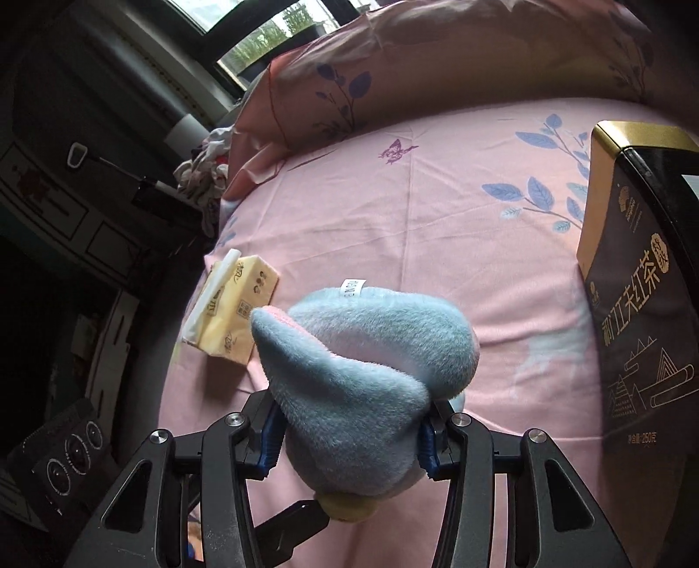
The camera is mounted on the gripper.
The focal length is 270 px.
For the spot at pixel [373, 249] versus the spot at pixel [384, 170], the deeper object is the spot at pixel [384, 170].
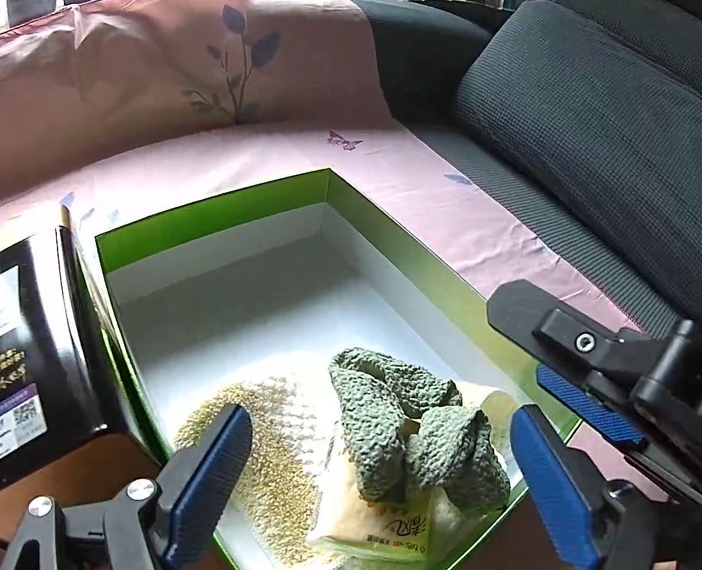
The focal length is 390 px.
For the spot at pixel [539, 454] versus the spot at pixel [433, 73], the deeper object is the spot at pixel [433, 73].
